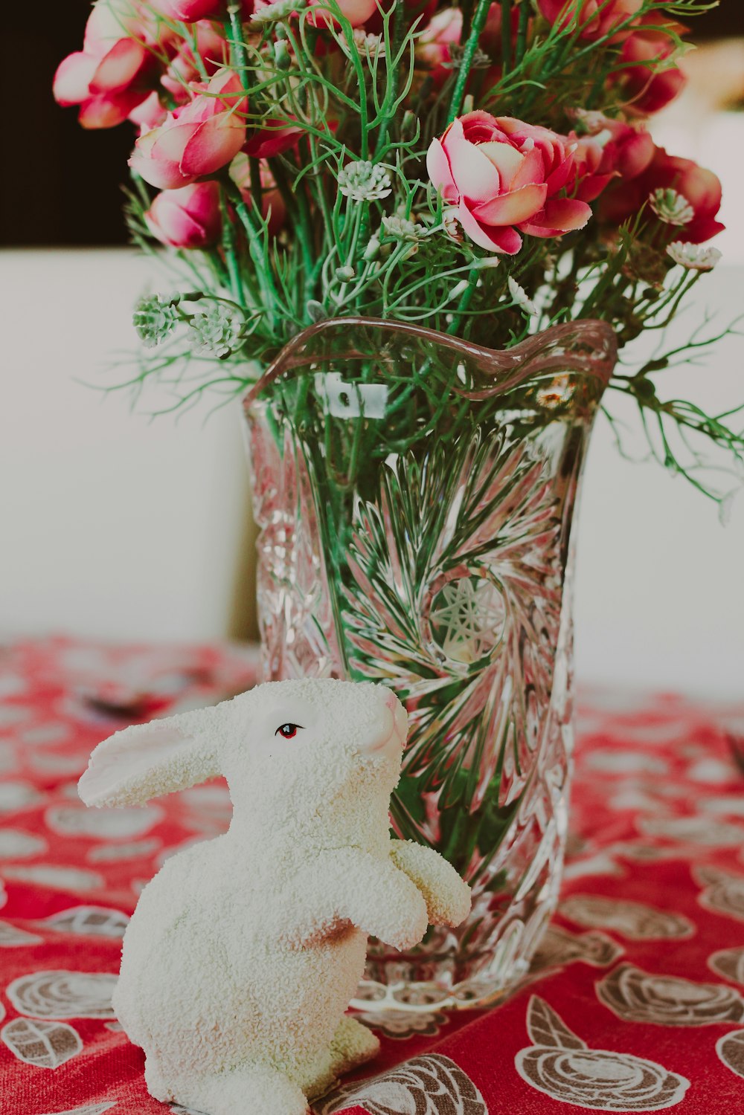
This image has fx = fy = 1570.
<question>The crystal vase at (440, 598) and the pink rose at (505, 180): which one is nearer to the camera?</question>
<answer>the pink rose</answer>
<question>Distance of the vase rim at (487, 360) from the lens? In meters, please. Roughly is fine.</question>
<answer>0.45 m</answer>
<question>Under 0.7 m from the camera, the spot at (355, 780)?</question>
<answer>yes</answer>
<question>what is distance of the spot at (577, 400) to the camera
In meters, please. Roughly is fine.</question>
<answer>0.48 m</answer>
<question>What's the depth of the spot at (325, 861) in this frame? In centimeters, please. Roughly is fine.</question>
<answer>41 cm</answer>
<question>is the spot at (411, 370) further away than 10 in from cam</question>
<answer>yes</answer>
